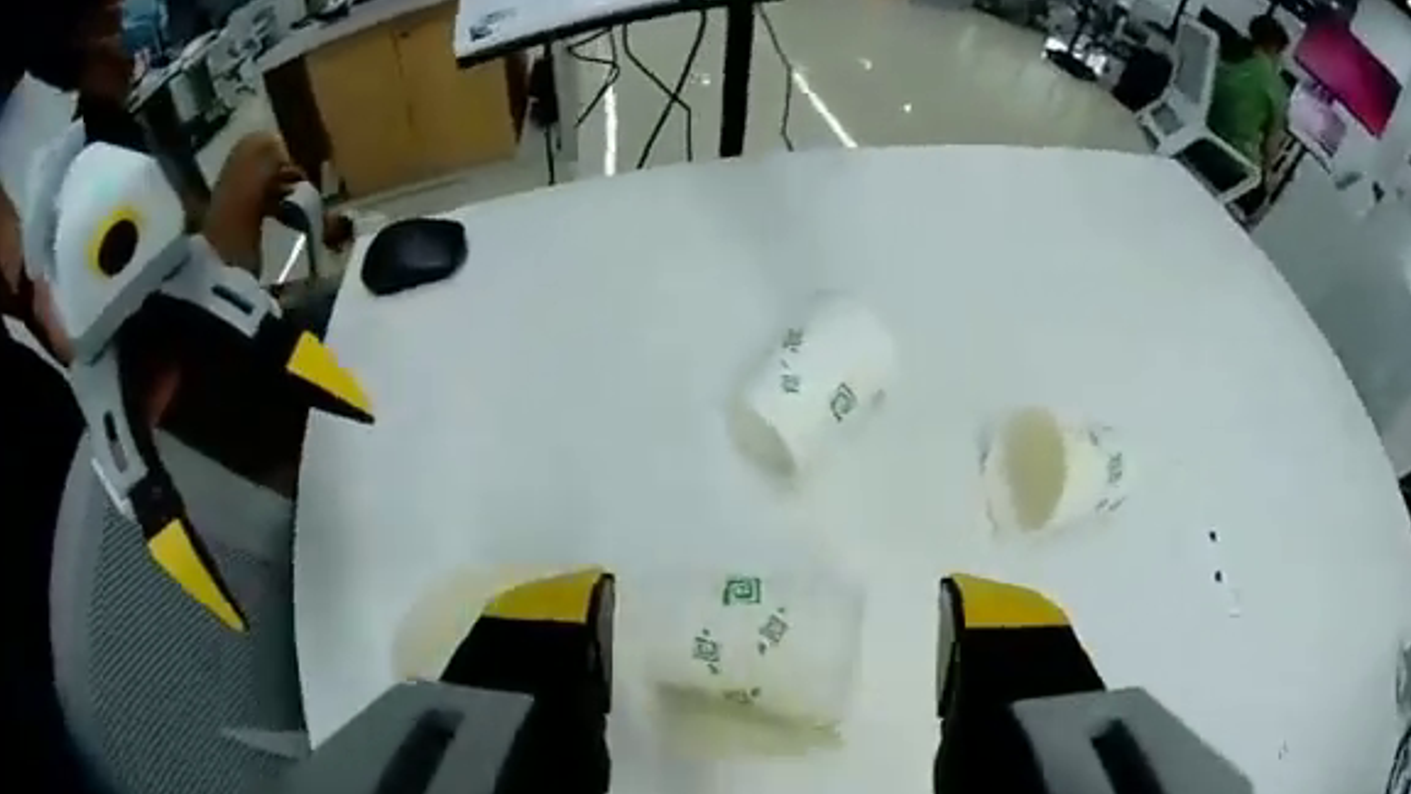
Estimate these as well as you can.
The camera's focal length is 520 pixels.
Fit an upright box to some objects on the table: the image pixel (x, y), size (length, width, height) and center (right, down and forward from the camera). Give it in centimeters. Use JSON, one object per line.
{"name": "white paper cup", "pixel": [765, 645], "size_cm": [10.2, 5.9, 6.9], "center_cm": [0.5, 10.7, 20.5]}
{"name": "white paper cup", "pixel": [1042, 469], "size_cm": [8.4, 4.7, 7.3], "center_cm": [18.3, 5.4, 23.4]}
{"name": "white paper cup", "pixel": [826, 371], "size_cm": [8.1, 5.4, 6.5], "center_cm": [5.7, 0.2, 26.9]}

